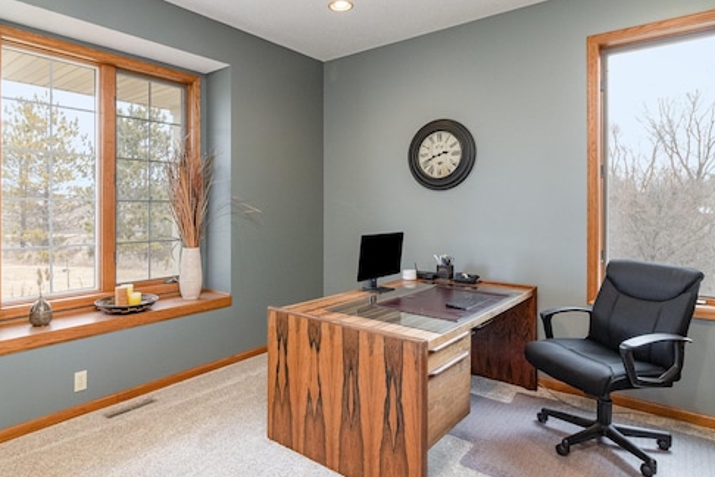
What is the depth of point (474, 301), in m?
2.725
